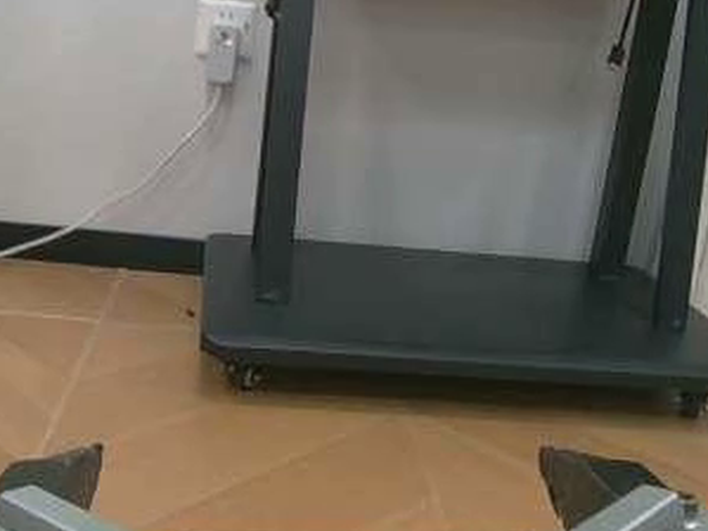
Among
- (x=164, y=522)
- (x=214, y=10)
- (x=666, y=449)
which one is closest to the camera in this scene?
(x=164, y=522)

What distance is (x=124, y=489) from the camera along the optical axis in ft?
2.838

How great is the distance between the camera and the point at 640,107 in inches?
53.43

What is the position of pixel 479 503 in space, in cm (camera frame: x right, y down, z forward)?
(12.3, 23.6, 93.6)

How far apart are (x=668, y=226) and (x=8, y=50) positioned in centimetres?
97.8

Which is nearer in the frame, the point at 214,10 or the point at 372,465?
the point at 372,465

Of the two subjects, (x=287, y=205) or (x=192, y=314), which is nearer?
(x=287, y=205)

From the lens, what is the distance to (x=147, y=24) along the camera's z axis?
53.99 inches

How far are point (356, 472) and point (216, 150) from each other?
0.657m

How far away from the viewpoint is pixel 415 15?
4.606 feet

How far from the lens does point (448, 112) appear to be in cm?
145.5

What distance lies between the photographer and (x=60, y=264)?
1455mm

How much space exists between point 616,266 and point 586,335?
274mm

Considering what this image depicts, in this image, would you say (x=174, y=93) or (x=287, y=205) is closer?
(x=287, y=205)

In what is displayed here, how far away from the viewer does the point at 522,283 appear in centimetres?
136.7

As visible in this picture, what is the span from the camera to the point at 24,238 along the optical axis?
1442 mm

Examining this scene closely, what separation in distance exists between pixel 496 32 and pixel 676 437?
64.9 cm

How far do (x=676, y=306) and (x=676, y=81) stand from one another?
0.366 m

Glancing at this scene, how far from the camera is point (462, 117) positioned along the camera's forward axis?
1.459m

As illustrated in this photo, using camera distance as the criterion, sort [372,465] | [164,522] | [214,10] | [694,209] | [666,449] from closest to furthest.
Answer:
[164,522] → [372,465] → [666,449] → [694,209] → [214,10]

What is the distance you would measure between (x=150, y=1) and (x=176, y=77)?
4.66 inches

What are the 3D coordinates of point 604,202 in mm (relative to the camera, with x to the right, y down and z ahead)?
(373, -95, 1416)

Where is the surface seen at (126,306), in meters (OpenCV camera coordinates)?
(-0.328, 0.059, 1.315)
